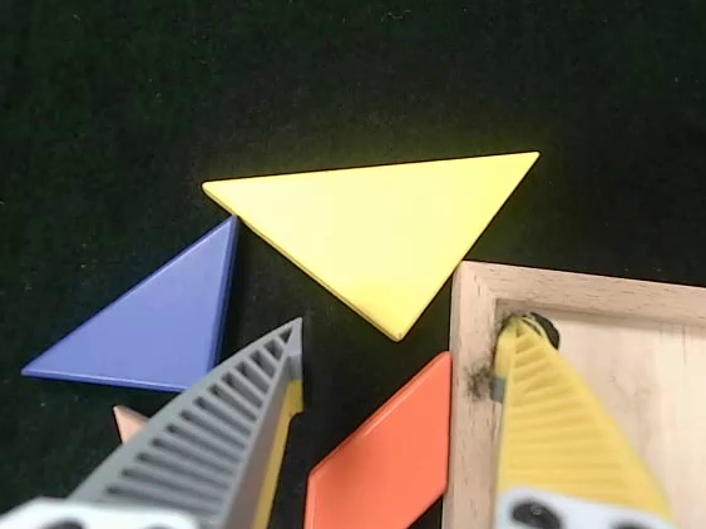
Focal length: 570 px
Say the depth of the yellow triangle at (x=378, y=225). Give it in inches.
6.1 in.

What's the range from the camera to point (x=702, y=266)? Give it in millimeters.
165 mm.

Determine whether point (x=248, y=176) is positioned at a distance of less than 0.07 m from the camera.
No.

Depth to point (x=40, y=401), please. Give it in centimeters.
14.4 cm.

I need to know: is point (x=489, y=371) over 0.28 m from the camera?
No.

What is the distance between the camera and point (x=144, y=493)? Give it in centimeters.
7.9 cm.

